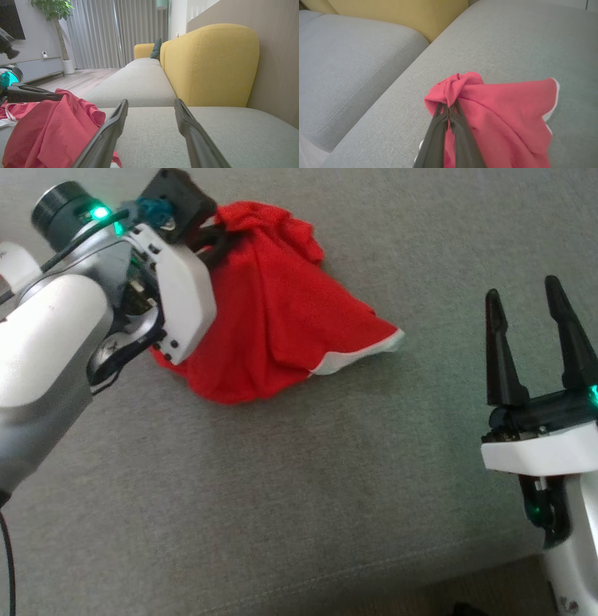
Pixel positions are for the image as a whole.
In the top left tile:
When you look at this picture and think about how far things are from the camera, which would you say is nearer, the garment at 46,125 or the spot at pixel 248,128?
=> The garment at 46,125, it seems.
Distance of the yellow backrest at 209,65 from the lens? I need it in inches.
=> Somewhere near 18.9 in.
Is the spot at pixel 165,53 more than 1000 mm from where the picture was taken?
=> yep
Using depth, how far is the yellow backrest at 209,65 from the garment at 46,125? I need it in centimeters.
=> My estimate is 54.7 cm.
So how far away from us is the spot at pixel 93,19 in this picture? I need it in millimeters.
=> The camera is 3371 mm from the spot at pixel 93,19.
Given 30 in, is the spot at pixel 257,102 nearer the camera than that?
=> yep
